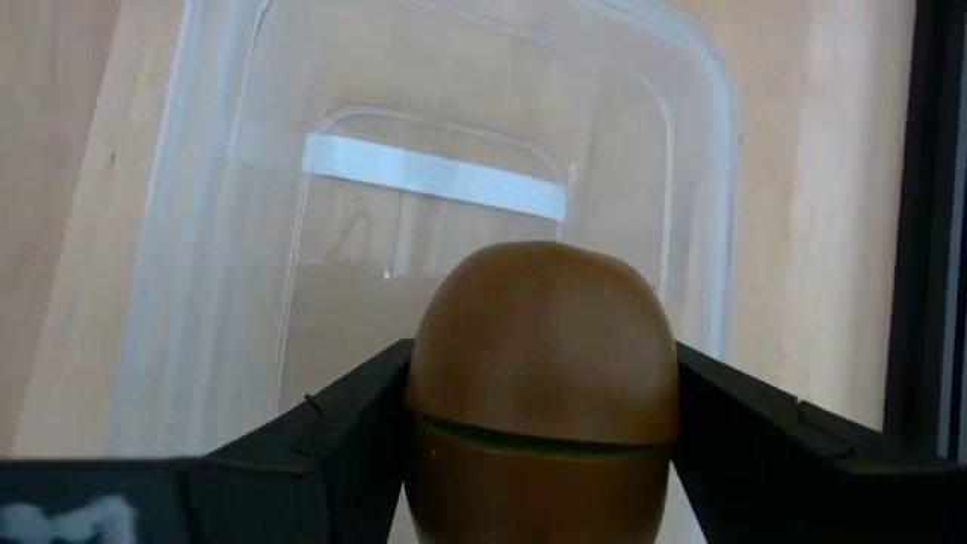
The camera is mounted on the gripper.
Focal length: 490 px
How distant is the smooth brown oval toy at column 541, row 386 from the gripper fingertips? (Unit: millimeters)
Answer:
Approximately 34 mm.
